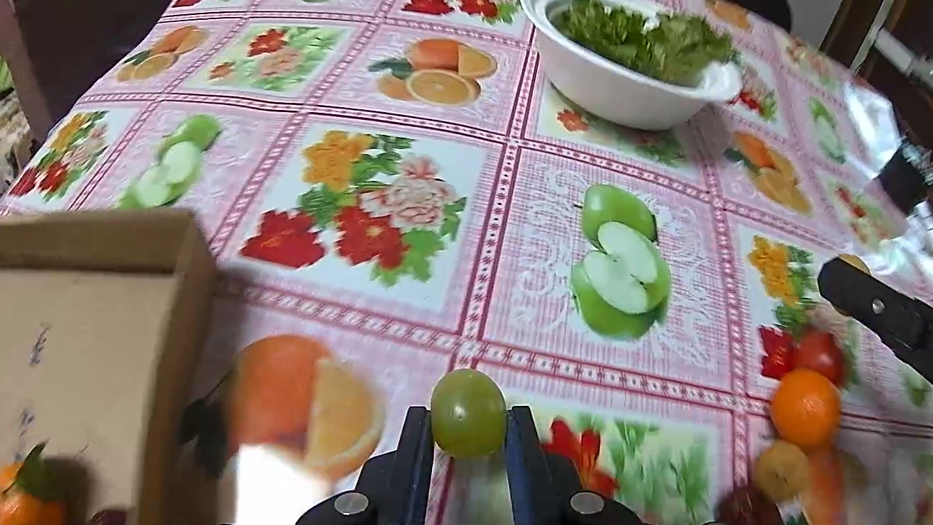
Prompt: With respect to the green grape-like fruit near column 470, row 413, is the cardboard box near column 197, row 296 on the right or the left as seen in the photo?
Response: Left.

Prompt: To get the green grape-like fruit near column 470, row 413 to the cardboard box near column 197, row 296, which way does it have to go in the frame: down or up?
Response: Up.

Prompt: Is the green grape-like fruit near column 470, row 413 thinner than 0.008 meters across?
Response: No.

